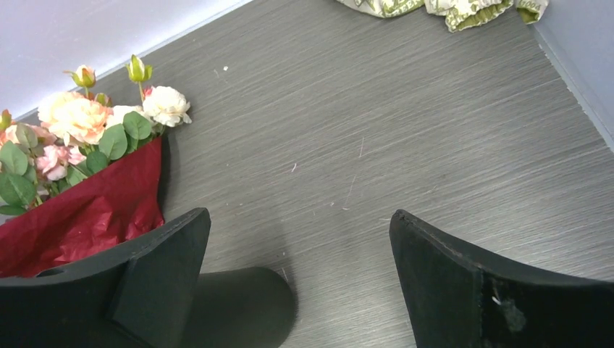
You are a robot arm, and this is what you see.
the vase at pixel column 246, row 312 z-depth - 27 centimetres.
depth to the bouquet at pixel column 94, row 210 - 35 centimetres.
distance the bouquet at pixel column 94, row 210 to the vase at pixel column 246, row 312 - 22 centimetres.
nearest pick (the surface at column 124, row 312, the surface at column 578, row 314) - The surface at column 578, row 314.
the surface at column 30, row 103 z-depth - 62 centimetres.
